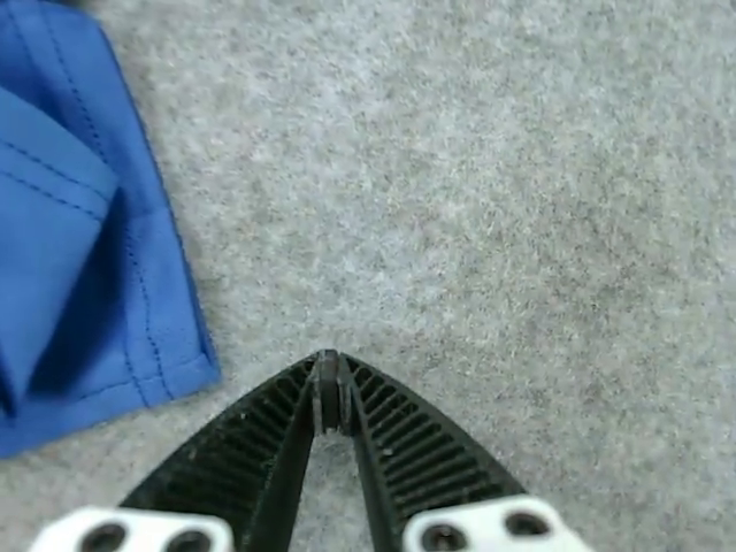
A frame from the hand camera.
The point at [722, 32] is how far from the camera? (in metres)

about 0.173 metres

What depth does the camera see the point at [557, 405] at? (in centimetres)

about 15.0 centimetres

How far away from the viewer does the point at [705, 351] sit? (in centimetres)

about 16.0 centimetres

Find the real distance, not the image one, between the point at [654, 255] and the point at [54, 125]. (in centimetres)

about 16.6 centimetres

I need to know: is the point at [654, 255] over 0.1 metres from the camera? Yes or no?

yes

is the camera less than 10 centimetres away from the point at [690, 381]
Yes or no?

no

